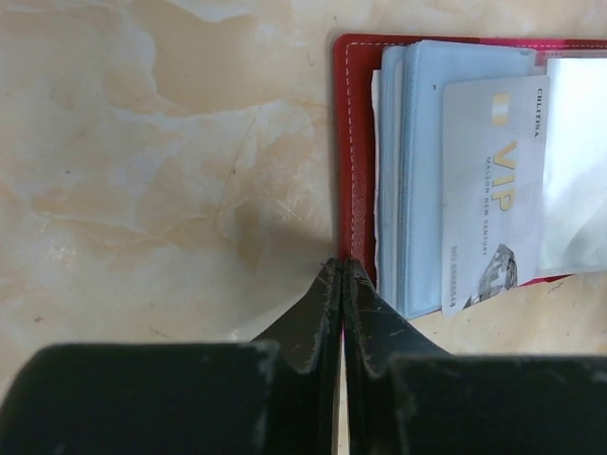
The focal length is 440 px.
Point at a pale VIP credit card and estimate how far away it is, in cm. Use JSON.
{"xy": [494, 116], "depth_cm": 15.2}
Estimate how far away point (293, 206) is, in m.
0.14
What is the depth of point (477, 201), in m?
0.16
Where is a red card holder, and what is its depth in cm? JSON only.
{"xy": [357, 53], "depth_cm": 13.6}
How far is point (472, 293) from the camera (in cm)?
16.7
